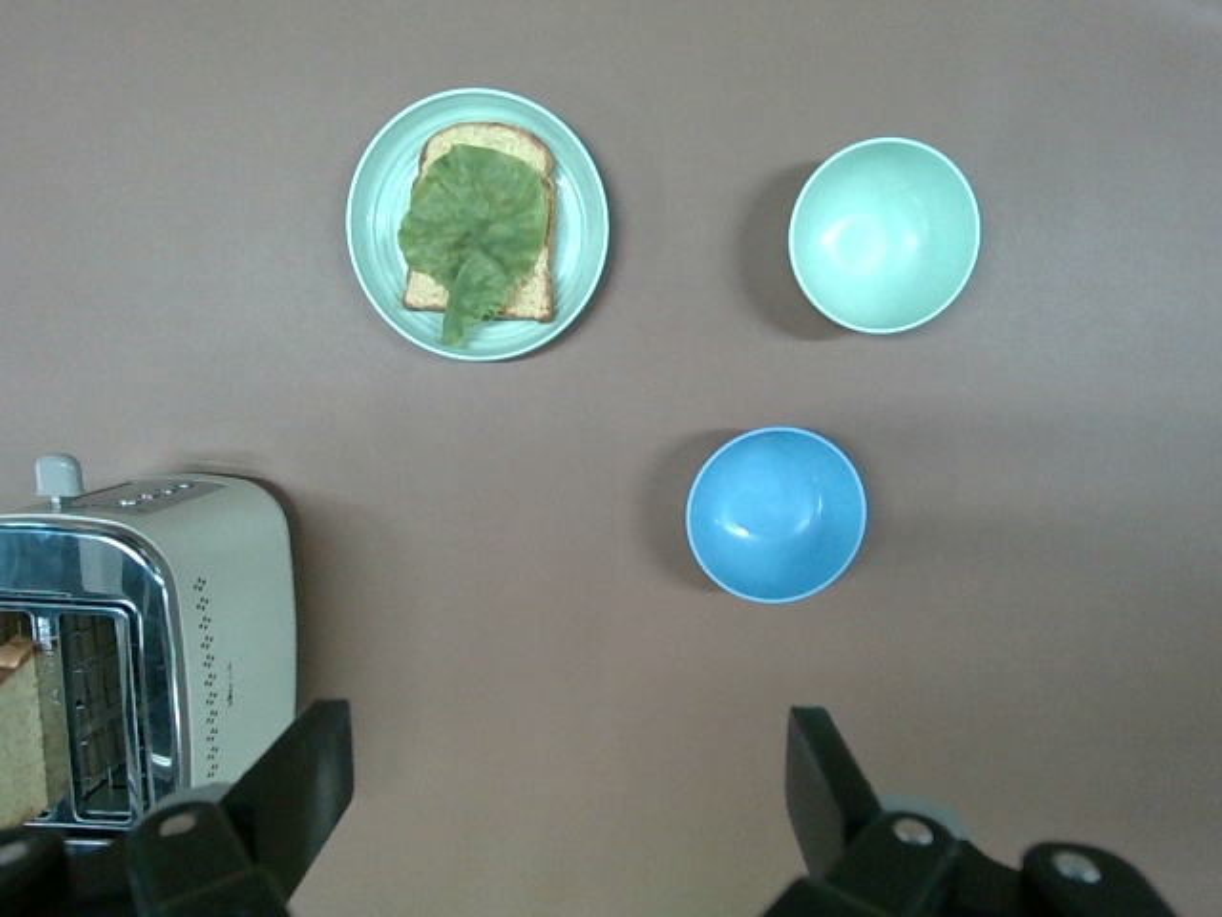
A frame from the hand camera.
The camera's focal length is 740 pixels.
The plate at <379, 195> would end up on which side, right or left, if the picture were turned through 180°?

right

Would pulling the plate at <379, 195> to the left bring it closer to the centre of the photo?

no

